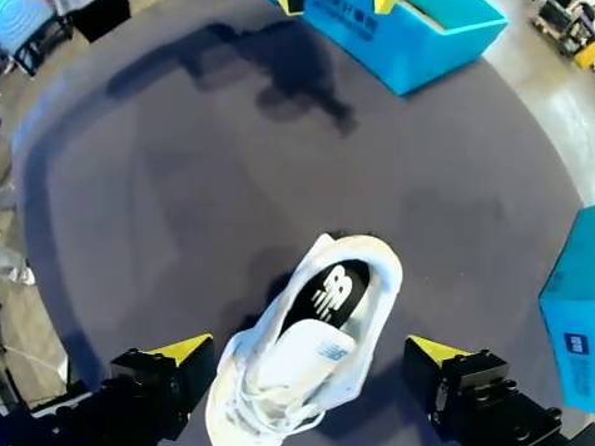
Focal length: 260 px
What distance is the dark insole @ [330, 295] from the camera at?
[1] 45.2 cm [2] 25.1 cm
2
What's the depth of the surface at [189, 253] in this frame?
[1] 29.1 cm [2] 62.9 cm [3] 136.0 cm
1
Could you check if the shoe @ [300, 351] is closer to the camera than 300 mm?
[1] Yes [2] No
1
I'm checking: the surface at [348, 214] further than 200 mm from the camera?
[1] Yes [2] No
1
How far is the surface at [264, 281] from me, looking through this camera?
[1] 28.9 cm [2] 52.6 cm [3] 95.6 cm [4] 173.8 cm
1
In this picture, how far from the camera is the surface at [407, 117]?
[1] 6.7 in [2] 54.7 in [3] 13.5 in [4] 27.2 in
3
